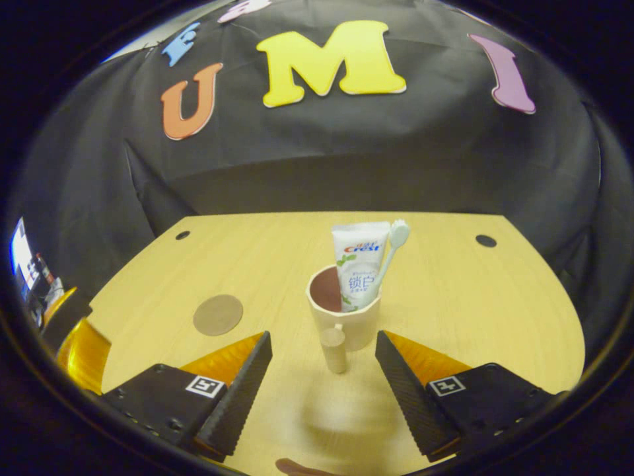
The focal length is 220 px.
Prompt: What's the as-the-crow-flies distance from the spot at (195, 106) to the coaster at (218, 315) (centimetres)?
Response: about 67.6 cm

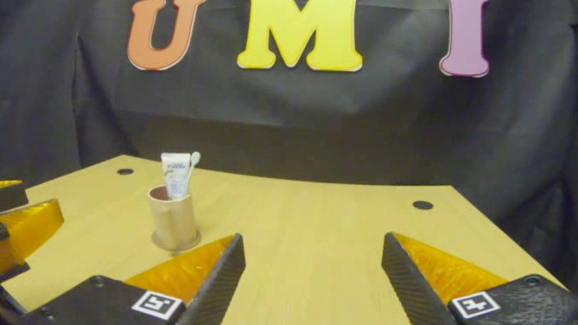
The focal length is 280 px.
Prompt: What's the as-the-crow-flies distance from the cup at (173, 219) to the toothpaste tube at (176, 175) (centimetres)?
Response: about 8.4 cm

